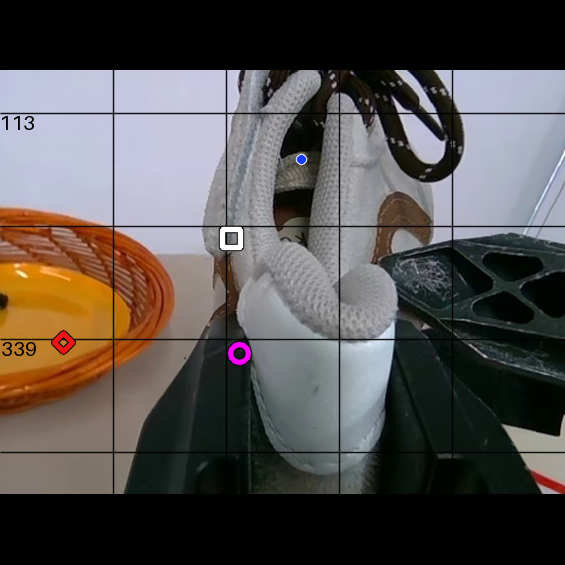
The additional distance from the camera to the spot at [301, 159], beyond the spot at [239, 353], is 0.03 meters.
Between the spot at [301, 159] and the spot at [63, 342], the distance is 0.35 meters.
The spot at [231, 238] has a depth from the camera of 0.10 meters.
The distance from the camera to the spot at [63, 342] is 0.39 meters.
